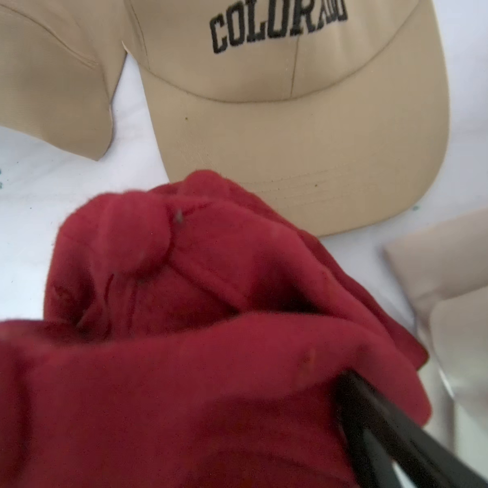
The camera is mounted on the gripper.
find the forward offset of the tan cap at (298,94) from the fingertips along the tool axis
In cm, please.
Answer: Around 9.9cm
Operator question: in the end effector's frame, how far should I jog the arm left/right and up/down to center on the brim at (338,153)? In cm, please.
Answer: Right: 7.1cm, up: 5.9cm
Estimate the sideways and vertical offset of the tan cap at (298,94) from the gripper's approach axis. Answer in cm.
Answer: Right: 4.9cm, up: 8.5cm
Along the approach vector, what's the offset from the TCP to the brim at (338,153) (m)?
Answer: Around 0.087m
